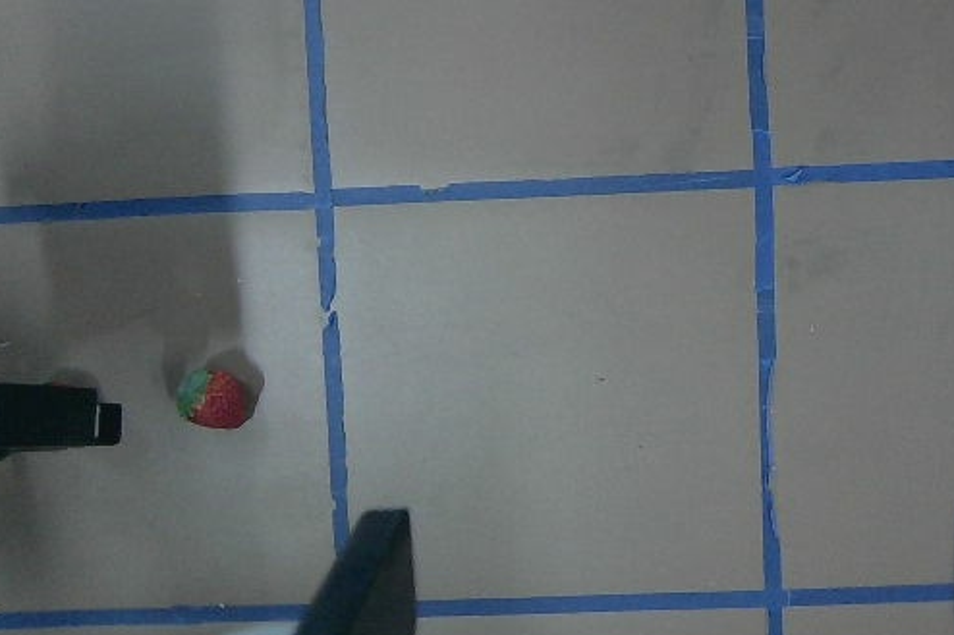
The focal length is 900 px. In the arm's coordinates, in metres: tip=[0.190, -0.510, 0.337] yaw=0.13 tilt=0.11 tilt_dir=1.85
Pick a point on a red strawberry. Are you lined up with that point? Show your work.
Red strawberry: at (215, 402)
Spot straight below the gripper: (651, 313)
Gap right in the image ≈ -0.233 m
Gap up in the image ≈ -0.040 m
Image right, in the arm's axes = (cos(yaw), sin(yaw)) = (cos(0.13), sin(0.13)) = (0.992, 0.130)
Image up, in the arm's axes = (-sin(yaw), cos(yaw)) = (-0.130, 0.992)
Move = gap right × image right + gap up × image up = -0.233 × (0.992, 0.130) + (-0.040) × (-0.130, 0.992) = (-0.226, -0.070) m
New position = tip + move = (0.190, -0.510) + (-0.226, -0.070) = (-0.036, -0.580) m
Distance to move = √((-0.226)² + (-0.070)²) = 0.237 m
Lined up (within 0.02 m)? 0.237 ≥ 0.02, so no
